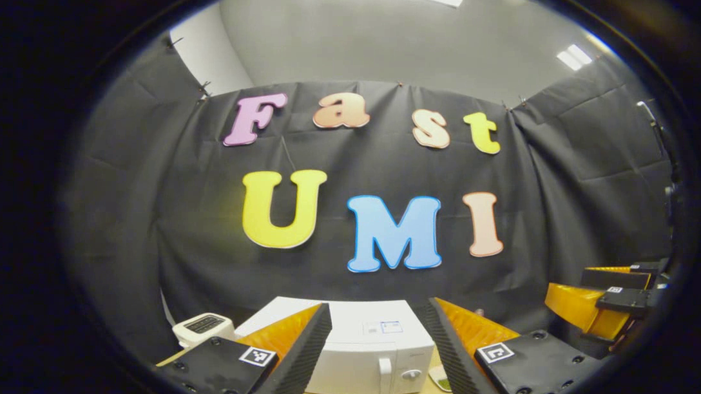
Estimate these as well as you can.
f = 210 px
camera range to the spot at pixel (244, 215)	717 mm.
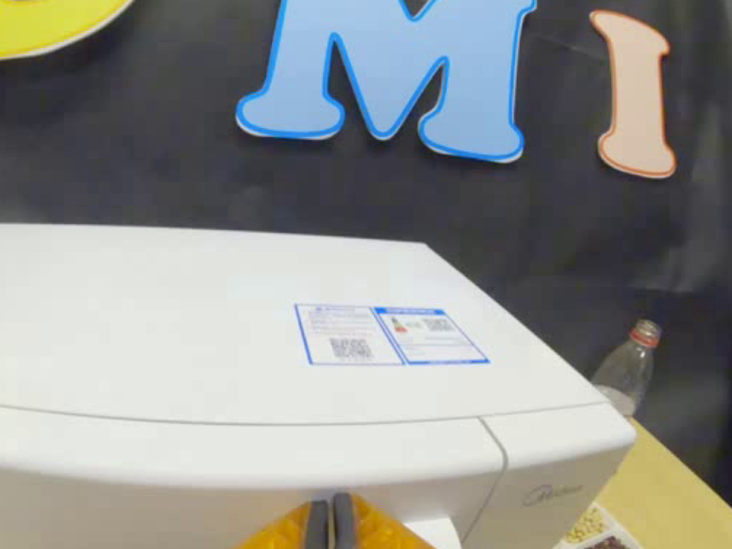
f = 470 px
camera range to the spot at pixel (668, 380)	730 mm.
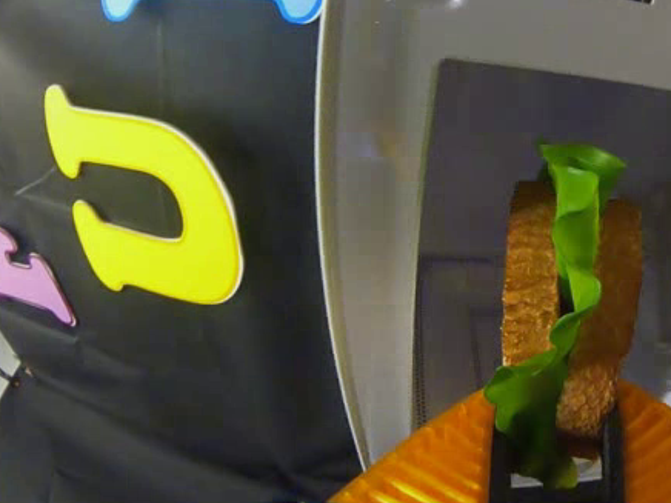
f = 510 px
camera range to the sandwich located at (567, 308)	113 mm.
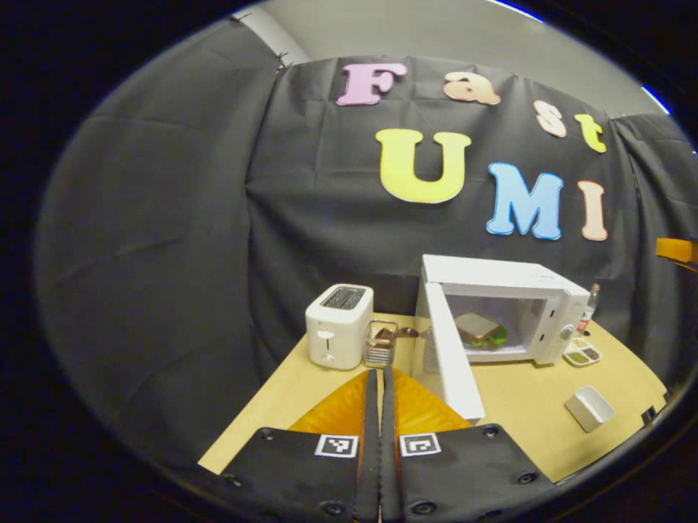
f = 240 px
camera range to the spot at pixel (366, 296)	607 mm.
